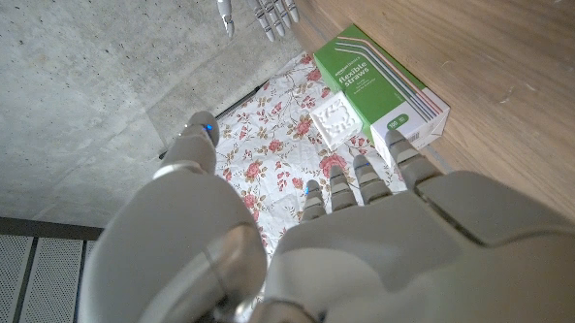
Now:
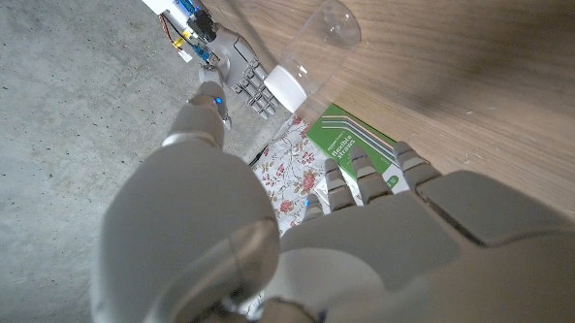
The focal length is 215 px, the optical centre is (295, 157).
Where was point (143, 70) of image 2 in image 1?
out of view
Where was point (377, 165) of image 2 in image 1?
[388, 102]
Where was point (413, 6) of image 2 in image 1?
out of view
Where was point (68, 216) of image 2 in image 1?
[43, 96]
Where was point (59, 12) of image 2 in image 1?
out of view
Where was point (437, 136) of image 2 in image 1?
[480, 59]
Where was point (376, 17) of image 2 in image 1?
out of view
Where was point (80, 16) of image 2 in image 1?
out of view
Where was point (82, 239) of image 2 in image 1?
[59, 125]
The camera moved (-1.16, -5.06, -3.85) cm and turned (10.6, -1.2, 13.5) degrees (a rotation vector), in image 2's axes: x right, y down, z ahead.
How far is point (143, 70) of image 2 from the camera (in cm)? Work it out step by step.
In image 1: out of view, so can't triangulate
Estimated depth ≈ 70.0 cm
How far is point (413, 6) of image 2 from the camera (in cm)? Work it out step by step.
In image 1: out of view, so can't triangulate
Estimated depth ≈ 12.7 cm
